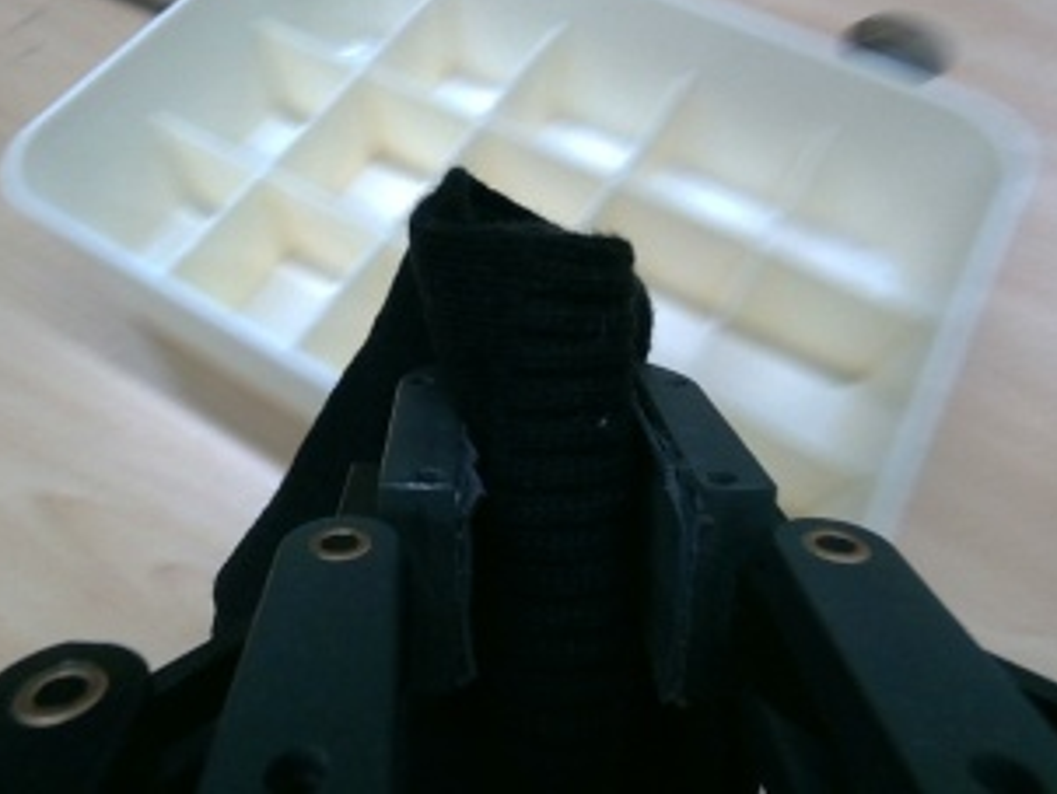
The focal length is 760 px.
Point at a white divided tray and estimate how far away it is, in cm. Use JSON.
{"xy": [806, 187], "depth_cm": 30.8}
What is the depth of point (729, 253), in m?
0.272
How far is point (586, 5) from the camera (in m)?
0.304
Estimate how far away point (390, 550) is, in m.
0.069
